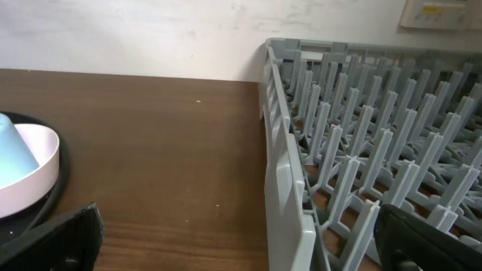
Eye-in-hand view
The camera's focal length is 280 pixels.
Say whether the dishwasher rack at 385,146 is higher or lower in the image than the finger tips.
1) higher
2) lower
1
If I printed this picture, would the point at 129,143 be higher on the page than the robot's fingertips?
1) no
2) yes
2
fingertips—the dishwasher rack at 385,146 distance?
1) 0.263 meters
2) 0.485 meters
1
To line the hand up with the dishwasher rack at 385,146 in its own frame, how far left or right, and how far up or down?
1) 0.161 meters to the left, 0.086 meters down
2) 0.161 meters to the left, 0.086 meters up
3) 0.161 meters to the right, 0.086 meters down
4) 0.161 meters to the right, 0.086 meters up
3
